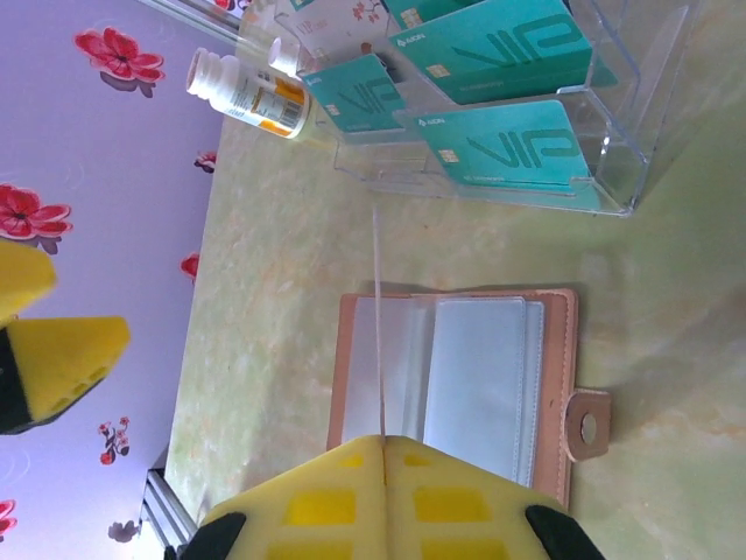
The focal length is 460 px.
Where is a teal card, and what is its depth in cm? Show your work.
Position in the image: (356, 92)
Edge pixels: (344, 63), (367, 131)
Size in the image = √((367 - 344)² + (131 - 63)²) = 72 px
Real size ≈ 4.4 cm
Distance from the camera = focal length · real size / size in the image = 460 · 4.4 / 72 = 28.1 cm
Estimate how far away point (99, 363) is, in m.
0.25
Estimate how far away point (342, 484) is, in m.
0.07
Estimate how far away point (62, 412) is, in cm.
24.3
